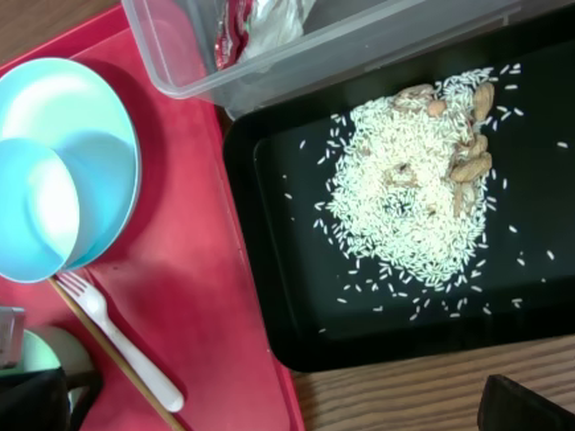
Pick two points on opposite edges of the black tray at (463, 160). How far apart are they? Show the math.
Physical span: about 19.2 cm
Edges: (447, 48), (490, 343)
Span in the image = sqrt((490 - 447)^2 + (343 - 48)^2) = 298 px
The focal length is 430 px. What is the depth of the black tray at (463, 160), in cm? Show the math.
Distance from the camera = focal length * physical span / span in the image = 430 * 19.2 / 298 = 27.7 cm
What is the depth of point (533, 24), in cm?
25.2
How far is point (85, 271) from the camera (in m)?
0.392
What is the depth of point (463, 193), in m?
0.293
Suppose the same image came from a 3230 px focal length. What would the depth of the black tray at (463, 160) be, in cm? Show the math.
Distance from the camera = focal length * physical span / span in the image = 3230 * 19.2 / 298 = 208.1 cm
